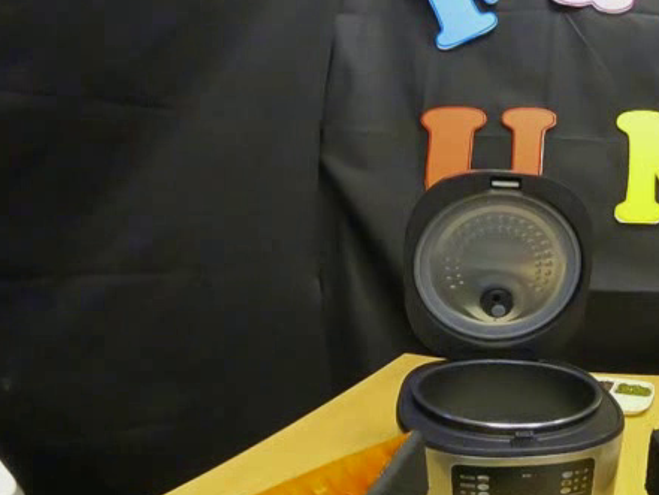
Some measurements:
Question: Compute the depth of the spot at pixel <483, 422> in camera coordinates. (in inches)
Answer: ~14.3 in

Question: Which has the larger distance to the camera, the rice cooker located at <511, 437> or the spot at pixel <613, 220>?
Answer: the spot at pixel <613, 220>

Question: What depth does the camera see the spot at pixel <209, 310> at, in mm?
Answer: ~991 mm

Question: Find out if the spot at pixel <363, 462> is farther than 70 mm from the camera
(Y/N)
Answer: Y

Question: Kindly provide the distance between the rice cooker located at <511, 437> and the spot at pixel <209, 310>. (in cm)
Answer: ~75.8 cm

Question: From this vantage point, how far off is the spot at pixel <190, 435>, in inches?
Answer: ~37.0 in

